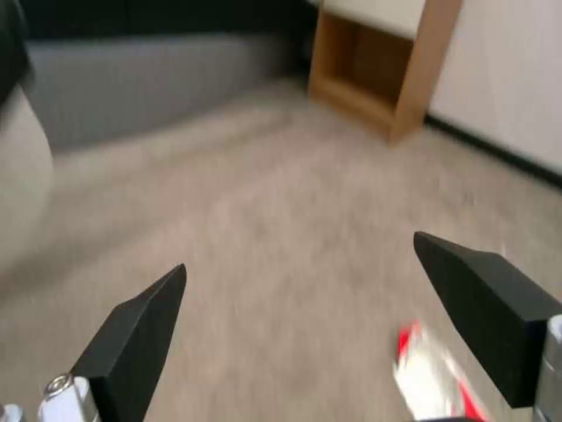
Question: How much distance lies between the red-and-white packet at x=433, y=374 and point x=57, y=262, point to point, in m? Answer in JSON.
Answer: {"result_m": 0.592}

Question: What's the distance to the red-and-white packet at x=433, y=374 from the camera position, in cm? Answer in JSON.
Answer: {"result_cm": 40.4}

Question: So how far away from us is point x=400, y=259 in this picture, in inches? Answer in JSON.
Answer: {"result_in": 23.7}

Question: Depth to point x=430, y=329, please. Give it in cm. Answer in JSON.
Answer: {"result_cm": 49.1}

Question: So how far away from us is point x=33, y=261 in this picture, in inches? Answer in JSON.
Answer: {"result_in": 17.9}

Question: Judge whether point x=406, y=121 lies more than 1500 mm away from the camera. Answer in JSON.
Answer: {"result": false}

